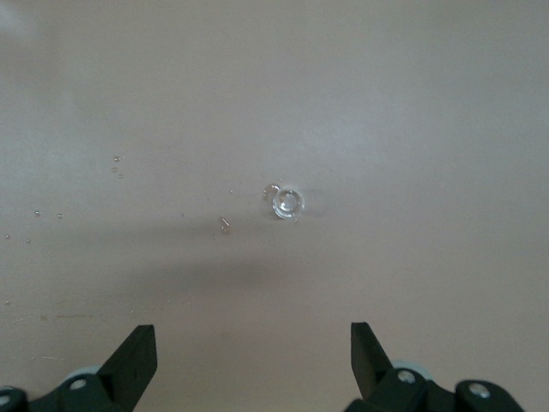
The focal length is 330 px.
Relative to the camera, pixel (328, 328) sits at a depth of 61.2cm.
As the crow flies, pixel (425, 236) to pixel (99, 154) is 60.2cm.
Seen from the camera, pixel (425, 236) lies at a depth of 59.1cm.
